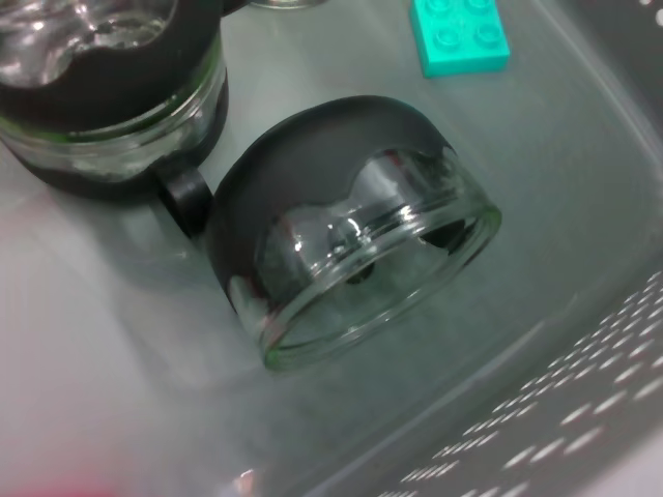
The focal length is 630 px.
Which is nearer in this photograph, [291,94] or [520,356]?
[520,356]

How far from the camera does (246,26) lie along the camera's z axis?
9.48 inches

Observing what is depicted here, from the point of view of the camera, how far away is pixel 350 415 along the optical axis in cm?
19.4

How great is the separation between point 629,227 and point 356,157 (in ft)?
0.40

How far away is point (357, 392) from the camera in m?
0.20

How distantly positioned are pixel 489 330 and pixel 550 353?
19mm

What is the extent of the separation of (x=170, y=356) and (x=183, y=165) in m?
0.06

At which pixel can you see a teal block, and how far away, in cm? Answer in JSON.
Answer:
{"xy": [460, 35], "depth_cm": 23.1}

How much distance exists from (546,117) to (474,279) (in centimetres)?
7.0

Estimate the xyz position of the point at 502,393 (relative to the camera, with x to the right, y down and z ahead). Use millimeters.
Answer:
(53, 42, 190)

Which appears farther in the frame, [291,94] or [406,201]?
[291,94]

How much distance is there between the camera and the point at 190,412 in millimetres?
193

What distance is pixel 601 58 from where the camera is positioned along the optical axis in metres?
0.24

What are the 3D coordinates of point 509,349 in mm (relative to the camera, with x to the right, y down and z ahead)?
(59, 31, 203)

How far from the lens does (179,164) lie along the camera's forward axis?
7.10 inches

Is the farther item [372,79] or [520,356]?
[372,79]

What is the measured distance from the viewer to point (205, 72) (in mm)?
174

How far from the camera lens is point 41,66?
0.481ft

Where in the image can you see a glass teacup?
[353,238]

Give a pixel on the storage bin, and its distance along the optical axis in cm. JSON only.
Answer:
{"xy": [591, 167], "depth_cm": 22.7}
